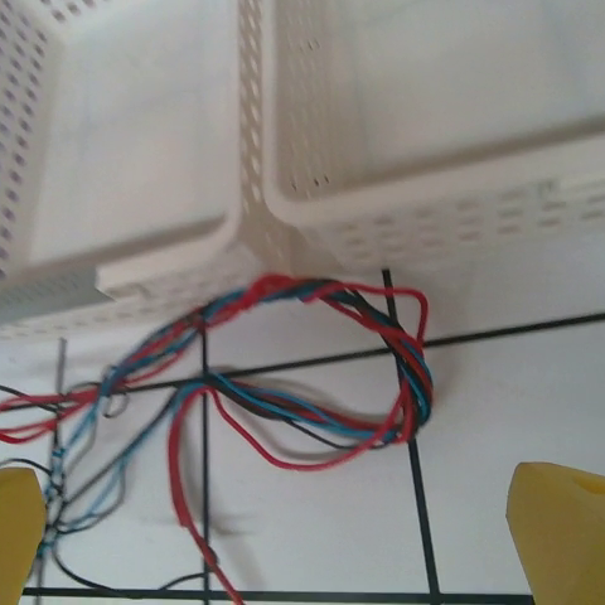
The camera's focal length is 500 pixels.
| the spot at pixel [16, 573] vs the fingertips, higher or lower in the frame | lower |
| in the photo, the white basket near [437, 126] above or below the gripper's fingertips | above |
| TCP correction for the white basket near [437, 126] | 8.6 centimetres to the right, 4.2 centimetres up |
